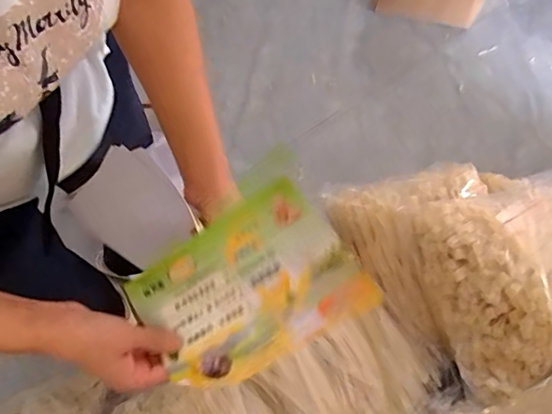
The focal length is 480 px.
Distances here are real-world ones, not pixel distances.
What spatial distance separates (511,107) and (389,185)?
854 millimetres

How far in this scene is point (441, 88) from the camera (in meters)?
1.562

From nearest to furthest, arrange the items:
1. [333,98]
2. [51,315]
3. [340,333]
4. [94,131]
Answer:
[51,315] → [94,131] → [340,333] → [333,98]

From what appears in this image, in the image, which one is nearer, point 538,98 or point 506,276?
point 506,276

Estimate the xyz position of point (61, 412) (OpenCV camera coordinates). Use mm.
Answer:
(-371, 354, 831)

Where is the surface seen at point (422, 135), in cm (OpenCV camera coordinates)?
(44.7, -21.7, 147.4)

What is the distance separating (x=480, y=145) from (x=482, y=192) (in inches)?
17.29

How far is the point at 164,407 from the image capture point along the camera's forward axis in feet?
2.619

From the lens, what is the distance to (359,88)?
5.139ft

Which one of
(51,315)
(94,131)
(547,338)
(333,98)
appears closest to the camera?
(51,315)

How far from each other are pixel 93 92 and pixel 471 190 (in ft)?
2.654

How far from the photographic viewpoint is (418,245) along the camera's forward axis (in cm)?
88.7

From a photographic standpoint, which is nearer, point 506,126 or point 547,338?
point 547,338

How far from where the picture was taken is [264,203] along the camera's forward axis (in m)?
0.407

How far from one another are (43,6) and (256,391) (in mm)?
712

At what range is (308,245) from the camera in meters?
0.413

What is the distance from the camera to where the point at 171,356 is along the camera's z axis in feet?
1.473

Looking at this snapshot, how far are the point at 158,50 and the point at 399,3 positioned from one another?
4.698ft

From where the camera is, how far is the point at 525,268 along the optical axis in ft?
2.681

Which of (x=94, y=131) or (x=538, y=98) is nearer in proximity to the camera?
(x=94, y=131)

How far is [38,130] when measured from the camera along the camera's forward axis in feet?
1.463

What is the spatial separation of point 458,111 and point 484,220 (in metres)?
0.789

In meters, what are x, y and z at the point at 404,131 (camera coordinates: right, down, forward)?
(0.399, -0.232, 1.489)
